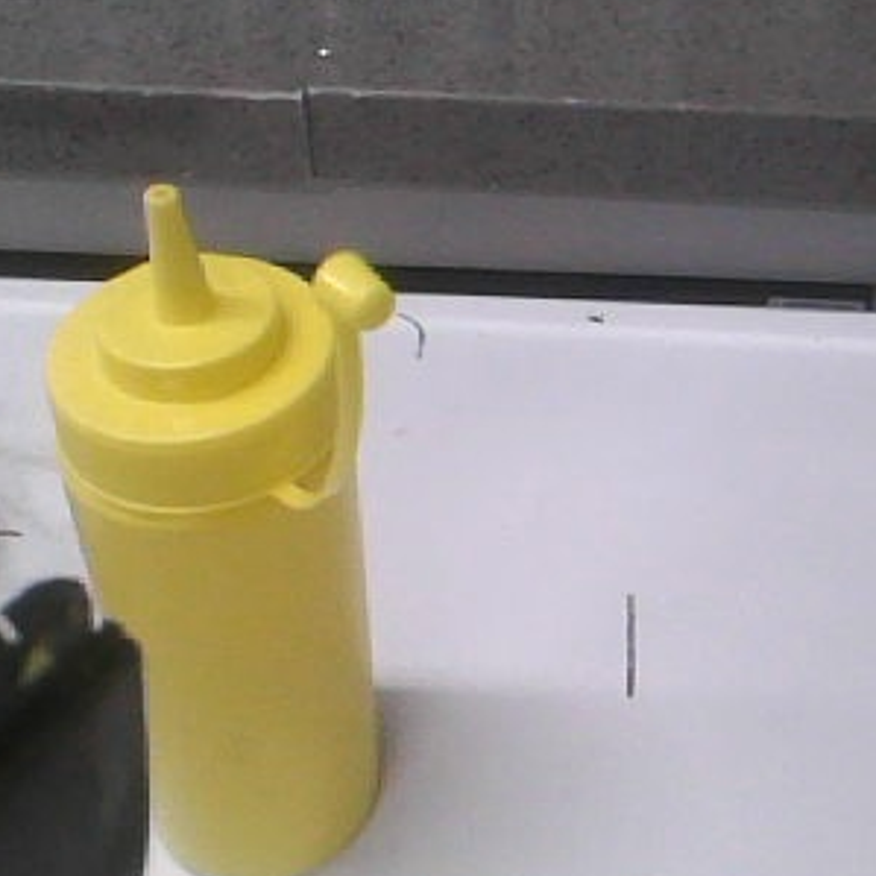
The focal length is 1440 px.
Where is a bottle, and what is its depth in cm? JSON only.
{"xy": [209, 370], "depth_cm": 28.2}
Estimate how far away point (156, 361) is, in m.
0.281
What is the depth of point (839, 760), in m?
0.410
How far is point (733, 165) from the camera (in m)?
0.519
